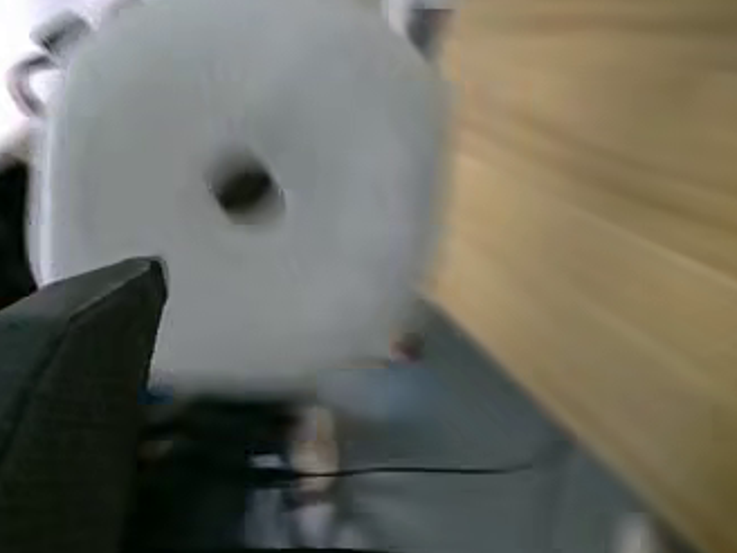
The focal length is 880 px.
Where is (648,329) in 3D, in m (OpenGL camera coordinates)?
(0.127, -0.024, -0.398)

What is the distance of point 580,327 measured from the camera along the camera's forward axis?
17.78 inches

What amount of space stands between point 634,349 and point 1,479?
14.72 inches

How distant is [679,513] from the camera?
1.196 feet

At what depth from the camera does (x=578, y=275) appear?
46.0 centimetres

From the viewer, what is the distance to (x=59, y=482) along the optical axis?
74mm

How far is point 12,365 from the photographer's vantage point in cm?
7.2

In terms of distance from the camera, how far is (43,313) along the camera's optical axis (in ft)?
0.265

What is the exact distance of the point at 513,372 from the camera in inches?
20.26

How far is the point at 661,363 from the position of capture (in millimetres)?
386

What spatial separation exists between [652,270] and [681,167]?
0.049m

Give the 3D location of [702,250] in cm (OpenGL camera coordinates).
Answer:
(14.2, 1.1, -37.0)

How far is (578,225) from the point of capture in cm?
46.7

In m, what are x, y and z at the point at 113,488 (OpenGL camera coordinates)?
(-0.025, -0.020, -0.088)
